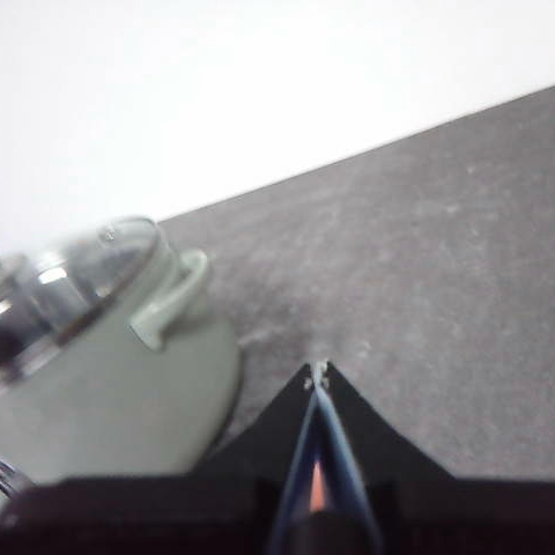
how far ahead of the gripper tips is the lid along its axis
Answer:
9 in ahead.
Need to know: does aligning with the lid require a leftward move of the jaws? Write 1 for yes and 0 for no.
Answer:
1
